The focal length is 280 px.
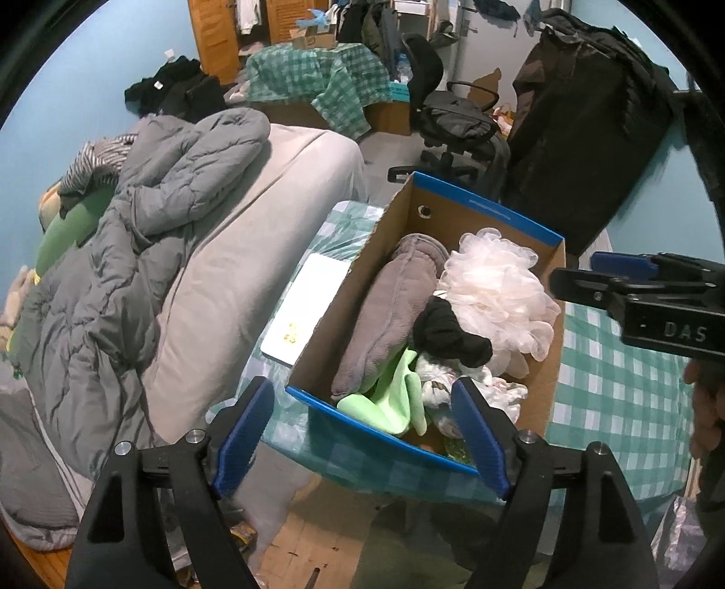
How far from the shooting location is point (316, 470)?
28.2cm

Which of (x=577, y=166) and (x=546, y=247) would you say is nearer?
(x=546, y=247)

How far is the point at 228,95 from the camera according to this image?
134.0 cm

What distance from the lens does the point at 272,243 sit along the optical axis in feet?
2.437

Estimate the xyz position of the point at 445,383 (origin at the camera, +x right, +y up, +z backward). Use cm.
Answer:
(7.6, -7.0, -23.5)

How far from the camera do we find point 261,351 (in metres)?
0.330

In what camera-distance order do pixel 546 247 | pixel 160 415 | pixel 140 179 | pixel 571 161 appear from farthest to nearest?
1. pixel 571 161
2. pixel 140 179
3. pixel 160 415
4. pixel 546 247

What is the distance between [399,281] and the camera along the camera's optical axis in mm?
294

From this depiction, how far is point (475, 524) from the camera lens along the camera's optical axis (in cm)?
72.9

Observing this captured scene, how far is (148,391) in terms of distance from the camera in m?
0.528

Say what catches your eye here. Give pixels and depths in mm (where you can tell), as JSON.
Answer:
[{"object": "rumpled grey duvet", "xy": [136, 236], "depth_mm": 585}, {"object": "black sock", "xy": [447, 333], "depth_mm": 236}, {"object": "dark hanging coat", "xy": [585, 123]}, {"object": "white tray", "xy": [308, 308], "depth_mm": 355}, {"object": "grey towel", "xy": [390, 313], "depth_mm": 270}, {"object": "white mesh bath pouf", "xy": [499, 290]}]

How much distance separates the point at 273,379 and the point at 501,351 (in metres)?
0.256

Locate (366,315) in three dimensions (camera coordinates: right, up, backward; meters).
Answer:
(0.006, -0.010, -0.285)

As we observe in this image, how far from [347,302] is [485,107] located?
1541 mm

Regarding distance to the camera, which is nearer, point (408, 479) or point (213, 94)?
point (408, 479)

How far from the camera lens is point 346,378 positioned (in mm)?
233

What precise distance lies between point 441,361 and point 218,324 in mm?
574

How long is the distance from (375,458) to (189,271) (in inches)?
27.90
